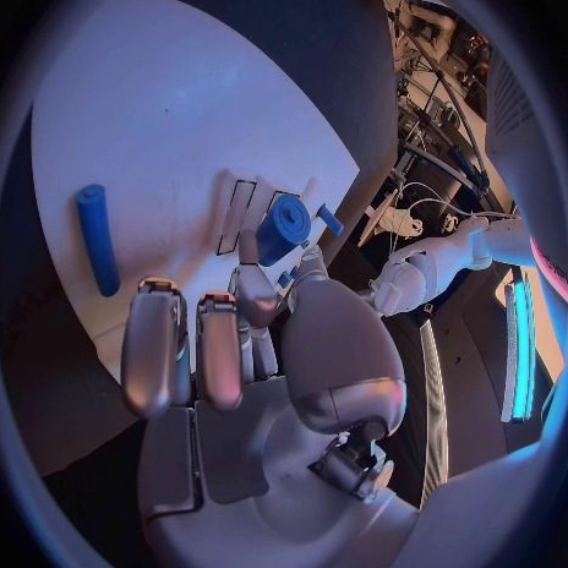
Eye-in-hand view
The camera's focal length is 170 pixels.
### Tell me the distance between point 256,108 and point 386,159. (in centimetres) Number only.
47.4

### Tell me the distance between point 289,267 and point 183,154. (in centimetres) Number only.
24.4

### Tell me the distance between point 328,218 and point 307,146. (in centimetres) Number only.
10.3

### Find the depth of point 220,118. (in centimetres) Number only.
6.9

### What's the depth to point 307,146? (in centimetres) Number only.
13.4

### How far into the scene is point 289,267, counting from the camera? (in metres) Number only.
0.301

